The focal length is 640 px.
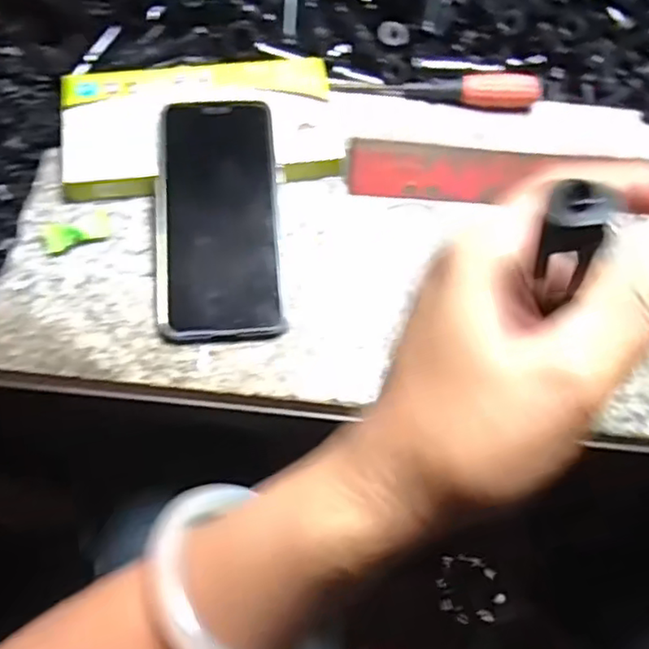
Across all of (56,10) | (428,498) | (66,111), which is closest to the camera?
(428,498)

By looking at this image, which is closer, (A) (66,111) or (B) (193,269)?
(B) (193,269)

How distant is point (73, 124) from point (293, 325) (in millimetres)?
201

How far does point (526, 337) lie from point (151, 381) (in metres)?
0.252

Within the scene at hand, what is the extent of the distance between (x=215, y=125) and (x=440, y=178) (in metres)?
0.152

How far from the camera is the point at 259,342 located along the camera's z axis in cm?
37.5

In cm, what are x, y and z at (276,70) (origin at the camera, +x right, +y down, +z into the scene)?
(-3.4, -17.8, 44.6)

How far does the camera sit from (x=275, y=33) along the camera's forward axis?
0.489m

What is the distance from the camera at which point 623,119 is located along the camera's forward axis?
48.5 cm

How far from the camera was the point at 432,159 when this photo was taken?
43.4cm

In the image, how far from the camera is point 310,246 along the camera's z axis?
0.407 m

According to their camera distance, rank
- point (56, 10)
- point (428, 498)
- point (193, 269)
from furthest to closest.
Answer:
point (56, 10)
point (193, 269)
point (428, 498)

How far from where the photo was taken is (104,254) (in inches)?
15.75

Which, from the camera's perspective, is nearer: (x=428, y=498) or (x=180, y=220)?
(x=428, y=498)

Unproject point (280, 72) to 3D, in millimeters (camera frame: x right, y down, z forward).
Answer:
(-30, -175, 445)

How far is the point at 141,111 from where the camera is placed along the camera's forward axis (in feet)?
1.388

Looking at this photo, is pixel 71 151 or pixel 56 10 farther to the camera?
pixel 56 10

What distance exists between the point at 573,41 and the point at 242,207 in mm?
307

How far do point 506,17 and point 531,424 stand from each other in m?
0.426

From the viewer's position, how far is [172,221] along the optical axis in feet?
1.281

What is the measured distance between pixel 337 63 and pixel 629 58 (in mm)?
220

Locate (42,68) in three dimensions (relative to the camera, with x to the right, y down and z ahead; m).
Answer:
(-0.203, -0.185, 0.461)

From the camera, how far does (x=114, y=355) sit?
0.369 m
